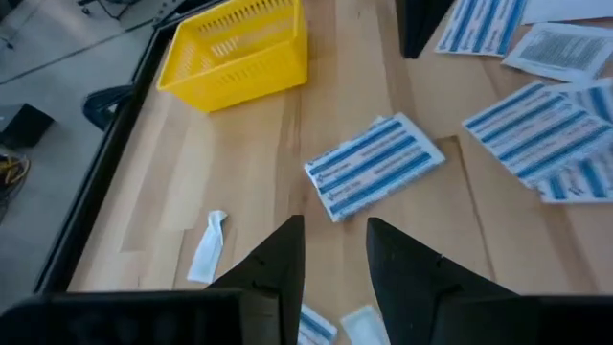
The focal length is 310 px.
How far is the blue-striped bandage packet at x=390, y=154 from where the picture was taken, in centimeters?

23.1 centimeters

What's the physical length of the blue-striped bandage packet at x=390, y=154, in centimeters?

8.9 centimeters

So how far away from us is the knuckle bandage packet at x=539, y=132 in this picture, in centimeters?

19.7 centimeters

